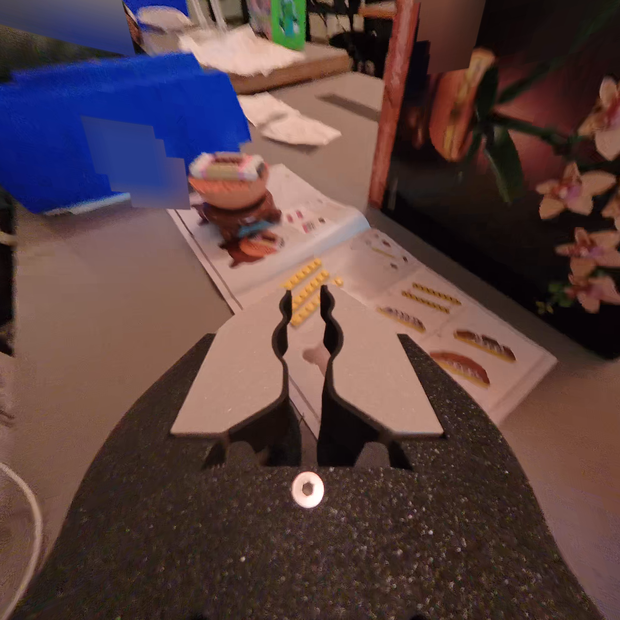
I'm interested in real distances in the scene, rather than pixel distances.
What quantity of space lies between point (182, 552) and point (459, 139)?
0.883 feet

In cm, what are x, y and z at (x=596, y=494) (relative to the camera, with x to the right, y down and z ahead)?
(15.7, 10.2, 14.3)

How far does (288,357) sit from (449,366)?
12.0cm

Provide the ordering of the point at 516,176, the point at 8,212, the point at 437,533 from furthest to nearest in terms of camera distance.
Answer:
the point at 8,212, the point at 516,176, the point at 437,533

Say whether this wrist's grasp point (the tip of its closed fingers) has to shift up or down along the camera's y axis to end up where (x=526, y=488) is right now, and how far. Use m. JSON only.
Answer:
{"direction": "down", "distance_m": 0.047}

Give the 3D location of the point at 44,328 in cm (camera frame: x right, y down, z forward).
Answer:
(-22.9, 1.6, 22.4)

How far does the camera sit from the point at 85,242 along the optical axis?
295 mm

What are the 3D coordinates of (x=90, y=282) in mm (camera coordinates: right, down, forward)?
(-216, -27, 255)

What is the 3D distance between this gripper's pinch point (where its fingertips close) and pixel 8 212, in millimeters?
1088

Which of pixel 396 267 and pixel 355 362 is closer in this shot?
pixel 355 362

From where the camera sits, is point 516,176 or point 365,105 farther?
point 365,105

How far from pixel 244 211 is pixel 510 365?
273mm

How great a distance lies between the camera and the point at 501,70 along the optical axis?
0.16 meters

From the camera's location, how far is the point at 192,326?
220mm

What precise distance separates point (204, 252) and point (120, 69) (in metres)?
0.36

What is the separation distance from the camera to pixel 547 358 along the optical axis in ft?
0.63

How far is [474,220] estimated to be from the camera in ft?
0.72

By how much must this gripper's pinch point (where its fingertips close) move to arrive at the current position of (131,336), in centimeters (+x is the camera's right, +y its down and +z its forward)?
(-14.7, 3.2, 7.4)

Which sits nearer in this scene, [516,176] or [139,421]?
[139,421]

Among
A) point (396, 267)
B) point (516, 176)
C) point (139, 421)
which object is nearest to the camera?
point (139, 421)

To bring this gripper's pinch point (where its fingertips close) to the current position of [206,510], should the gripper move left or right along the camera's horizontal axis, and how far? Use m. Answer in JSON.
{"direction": "left", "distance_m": 0.017}

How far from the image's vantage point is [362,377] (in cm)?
7.7

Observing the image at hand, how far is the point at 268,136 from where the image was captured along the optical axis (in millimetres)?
436

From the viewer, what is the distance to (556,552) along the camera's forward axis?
0.147ft

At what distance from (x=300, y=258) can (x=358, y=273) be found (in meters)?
0.06

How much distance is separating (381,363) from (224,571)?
0.06 meters

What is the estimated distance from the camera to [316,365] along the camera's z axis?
0.642 feet
